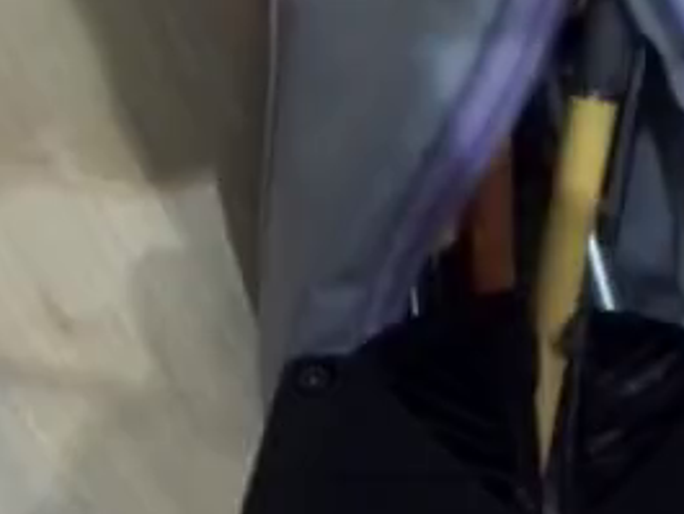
[request] Find the real distance, not the image one, between the lilac-and-grey fabric pouch @ [483, 125] and the surface at [114, 125]. Tell me briefly.
[reply] Straight line: 10.3 centimeters.
[request] At what distance from the camera does the lilac-and-grey fabric pouch @ [483, 125] appear? Tell me briefly.
[reply] It's about 17.1 centimeters away.
[request] Is the surface at [445, 34] or the surface at [114, 125] the nearer one? Tell me briefly.
[reply] Going with the surface at [445, 34].
[request] Estimate the distance from the camera to the surface at [465, 42]. Tell me briefly.
[reply] Roughly 17.3 centimeters.
[request] Along the viewing direction, how far away is the surface at [143, 471]? Tell me briefly.
[reply] About 27.6 centimeters from the camera.
[request] How far from the camera would you say the surface at [6, 207] is? Tell me briefly.
[reply] Looks like 24.2 centimeters.
[request] Estimate the distance from the camera to the surface at [130, 492]. Tell me briefly.
[reply] Roughly 27.8 centimeters.
[request] Depth reading at the surface at [52, 280]? Tell me briefly.
[reply] 25.1 centimeters.
